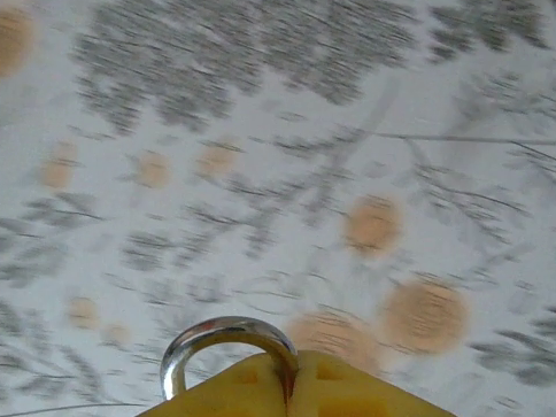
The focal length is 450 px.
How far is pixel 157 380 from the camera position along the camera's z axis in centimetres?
18.8

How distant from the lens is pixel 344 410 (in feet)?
0.234

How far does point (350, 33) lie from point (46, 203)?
0.490 feet

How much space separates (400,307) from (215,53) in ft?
0.408

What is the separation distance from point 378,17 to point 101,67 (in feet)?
0.388

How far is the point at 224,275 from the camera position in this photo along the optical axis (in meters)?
0.182

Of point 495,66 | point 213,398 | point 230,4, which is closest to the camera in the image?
point 213,398

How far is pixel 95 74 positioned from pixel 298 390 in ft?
0.562

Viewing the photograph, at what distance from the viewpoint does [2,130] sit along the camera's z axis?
205 millimetres

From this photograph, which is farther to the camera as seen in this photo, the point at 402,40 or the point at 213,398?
the point at 402,40

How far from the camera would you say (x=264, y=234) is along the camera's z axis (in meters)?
0.179

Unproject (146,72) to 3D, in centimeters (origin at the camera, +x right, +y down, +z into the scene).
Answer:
(-5.6, -5.8, 19.0)

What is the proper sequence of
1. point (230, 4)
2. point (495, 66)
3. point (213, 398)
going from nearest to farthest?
point (213, 398), point (495, 66), point (230, 4)

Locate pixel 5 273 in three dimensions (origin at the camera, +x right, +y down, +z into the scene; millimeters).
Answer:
(-125, 30, 204)

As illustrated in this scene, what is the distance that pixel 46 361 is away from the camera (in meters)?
0.199

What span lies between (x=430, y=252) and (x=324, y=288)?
0.138 ft

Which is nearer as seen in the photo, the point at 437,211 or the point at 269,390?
the point at 269,390

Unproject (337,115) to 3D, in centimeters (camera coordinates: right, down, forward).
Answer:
(2.3, -3.6, 17.3)

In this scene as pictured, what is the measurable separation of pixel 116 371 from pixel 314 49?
157 millimetres

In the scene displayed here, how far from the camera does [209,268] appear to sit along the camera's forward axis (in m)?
0.183

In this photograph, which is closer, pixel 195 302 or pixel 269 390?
pixel 269 390

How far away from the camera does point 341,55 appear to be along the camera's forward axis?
0.173 m

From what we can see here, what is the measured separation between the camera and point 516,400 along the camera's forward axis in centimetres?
15.9
